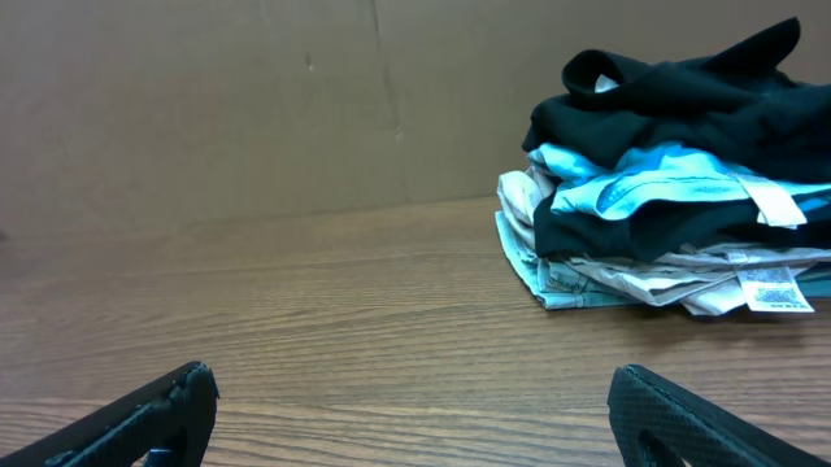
fingertips to the garment located at (x=670, y=173) along approach axis: 9 in.
the black cloth located at (x=717, y=103) in-plane fingertip correction: 9 in right, then 1 in up.
side shift to align with the garment located at (x=670, y=173): 7 in right.
the white tag located at (x=769, y=284) horizontal side vs hand: Right.
